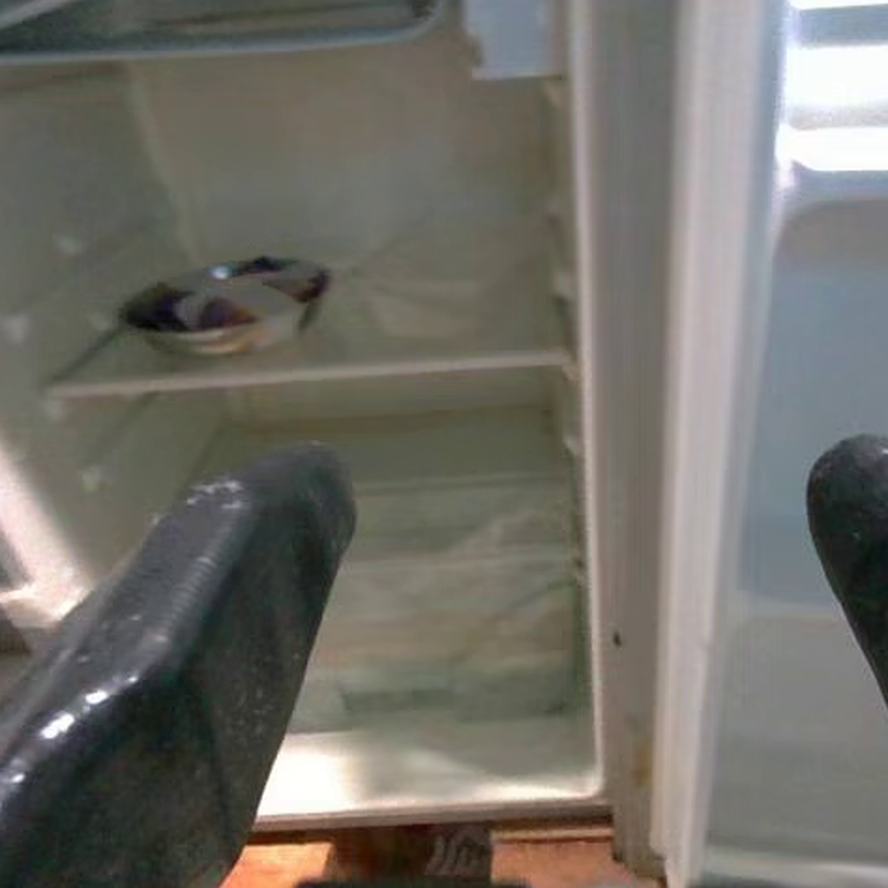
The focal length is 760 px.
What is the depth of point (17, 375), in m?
0.528
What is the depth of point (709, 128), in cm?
25.7
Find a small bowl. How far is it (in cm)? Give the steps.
Location: (218, 310)
Endpoints: (125, 325), (325, 293)
Size in the image = sqrt((325 - 125)**2 + (325 - 293)**2) = 203 px
True size ~ 15.3 cm
Depth = focal length * true size / size in the image = 760 * 15.3 / 203 = 57.3 cm
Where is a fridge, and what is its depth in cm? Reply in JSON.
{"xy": [654, 244], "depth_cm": 35.7}
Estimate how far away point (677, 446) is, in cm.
35.7
